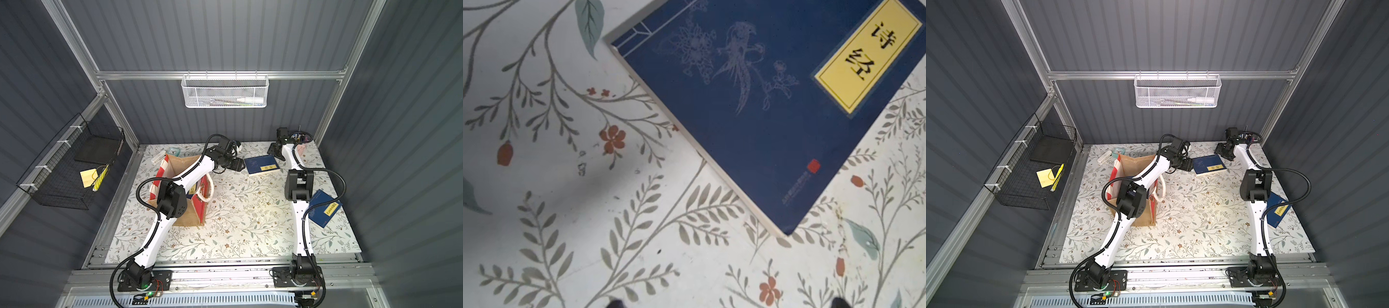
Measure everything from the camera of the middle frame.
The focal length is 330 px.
What distance is the yellow label at <865, 54> from the camera at? No need to be exact. Tell me briefly.

Maybe 21 cm.

check: width of the yellow label at <865, 54> < 6 cm?

yes

